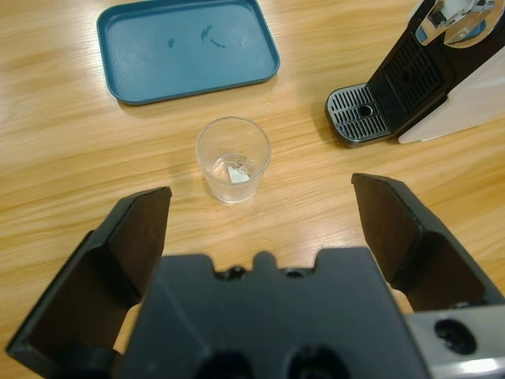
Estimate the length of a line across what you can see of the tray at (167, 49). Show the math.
Physical size ≈ 24.1 cm
Edges: (103, 59), (267, 29)
Apparent size = √((267 - 103)² + (59 - 29)²) = 167 px
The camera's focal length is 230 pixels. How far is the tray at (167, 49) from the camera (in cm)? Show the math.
Distance = focal length × physical size / apparent size = 230 × 24.1 / 167 = 33.2 cm
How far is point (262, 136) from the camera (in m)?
0.237
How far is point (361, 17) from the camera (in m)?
0.400
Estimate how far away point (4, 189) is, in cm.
26.7
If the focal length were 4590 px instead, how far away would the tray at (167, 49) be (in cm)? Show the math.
Distance = focal length × physical size / apparent size = 4590 × 24.1 / 167 = 662.4 cm
